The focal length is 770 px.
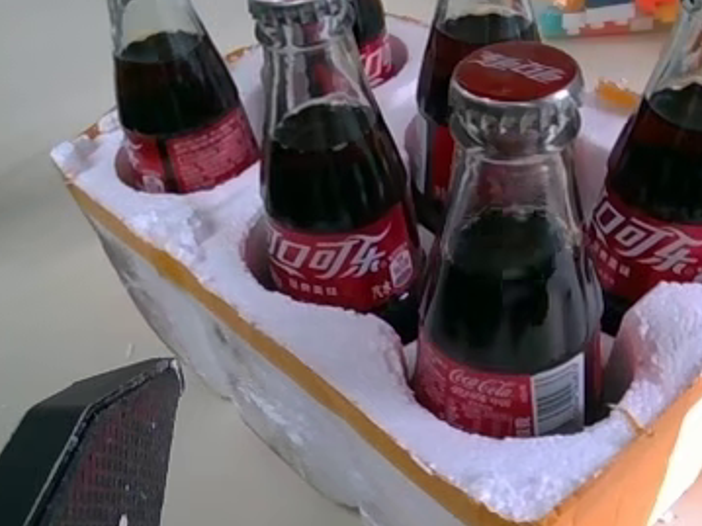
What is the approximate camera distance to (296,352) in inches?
8.10

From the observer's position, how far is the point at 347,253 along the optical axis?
0.719ft

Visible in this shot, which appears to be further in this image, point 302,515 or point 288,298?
point 302,515

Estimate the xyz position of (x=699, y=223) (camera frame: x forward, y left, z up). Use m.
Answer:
(0.206, -0.091, 0.010)

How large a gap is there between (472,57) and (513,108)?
0.022 m

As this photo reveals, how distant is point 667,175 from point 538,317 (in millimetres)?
62

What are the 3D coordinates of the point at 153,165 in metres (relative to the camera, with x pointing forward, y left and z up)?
(0.271, 0.069, 0.034)

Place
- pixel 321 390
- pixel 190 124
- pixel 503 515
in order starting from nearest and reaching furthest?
pixel 503 515
pixel 321 390
pixel 190 124

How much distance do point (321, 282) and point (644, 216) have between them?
0.297 feet

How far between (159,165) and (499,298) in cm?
14.5

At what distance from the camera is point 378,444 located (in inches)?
7.53

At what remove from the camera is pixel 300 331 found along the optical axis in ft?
0.691

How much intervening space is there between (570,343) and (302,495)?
147 millimetres

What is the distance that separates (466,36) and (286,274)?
9.7 centimetres

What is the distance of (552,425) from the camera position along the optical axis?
0.190 meters

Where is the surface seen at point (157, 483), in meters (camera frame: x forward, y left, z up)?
(0.092, 0.024, -0.027)

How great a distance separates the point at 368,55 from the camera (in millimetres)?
295

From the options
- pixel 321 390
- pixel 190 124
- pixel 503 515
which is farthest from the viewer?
pixel 190 124

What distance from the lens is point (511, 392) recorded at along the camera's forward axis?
18.2 centimetres

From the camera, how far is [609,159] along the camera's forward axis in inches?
8.89

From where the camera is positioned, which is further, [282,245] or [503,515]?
[282,245]

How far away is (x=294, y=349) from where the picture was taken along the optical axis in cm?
20.6

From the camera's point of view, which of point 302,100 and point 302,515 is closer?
point 302,100
